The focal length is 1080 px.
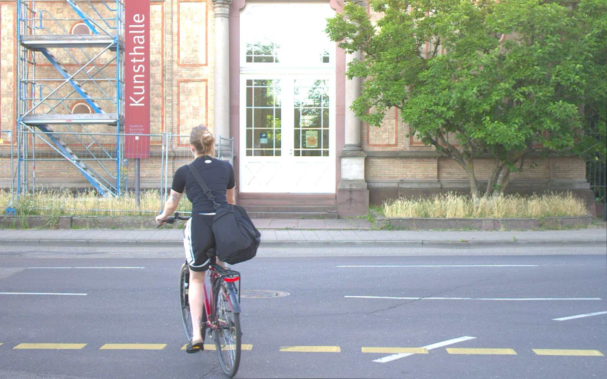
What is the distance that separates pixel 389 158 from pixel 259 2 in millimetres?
5614

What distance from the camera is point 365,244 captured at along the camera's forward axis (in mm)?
22939

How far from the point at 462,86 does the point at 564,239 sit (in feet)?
13.1

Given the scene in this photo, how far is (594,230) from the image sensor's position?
25.6 m

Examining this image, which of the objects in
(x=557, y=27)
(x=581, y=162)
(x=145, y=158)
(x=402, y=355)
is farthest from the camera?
(x=581, y=162)

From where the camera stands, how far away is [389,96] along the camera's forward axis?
29.6 metres

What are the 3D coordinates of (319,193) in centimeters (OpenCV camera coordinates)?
(50, 21, 2971)

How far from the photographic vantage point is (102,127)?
29.7 metres

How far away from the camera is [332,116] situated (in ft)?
98.4

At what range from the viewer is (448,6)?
25767 millimetres

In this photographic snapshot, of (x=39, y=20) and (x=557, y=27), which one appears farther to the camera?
(x=39, y=20)

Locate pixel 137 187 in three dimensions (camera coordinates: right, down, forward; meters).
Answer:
(-4.45, 0.04, 29.48)

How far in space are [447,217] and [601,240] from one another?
3.69 meters

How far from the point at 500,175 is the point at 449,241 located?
4.24 metres

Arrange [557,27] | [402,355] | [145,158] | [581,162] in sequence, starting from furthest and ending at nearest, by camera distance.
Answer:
[581,162]
[145,158]
[557,27]
[402,355]

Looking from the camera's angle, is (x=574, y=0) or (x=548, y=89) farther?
(x=574, y=0)

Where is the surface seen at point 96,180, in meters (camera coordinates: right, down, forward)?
(-5.61, -0.15, 29.70)

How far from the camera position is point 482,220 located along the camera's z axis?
82.9ft

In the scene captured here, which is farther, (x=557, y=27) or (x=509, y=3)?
(x=509, y=3)

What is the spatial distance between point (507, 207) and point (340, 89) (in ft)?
21.3

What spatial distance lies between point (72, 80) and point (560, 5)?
13.1m

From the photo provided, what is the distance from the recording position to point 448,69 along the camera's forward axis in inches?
970

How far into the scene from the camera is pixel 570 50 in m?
24.7
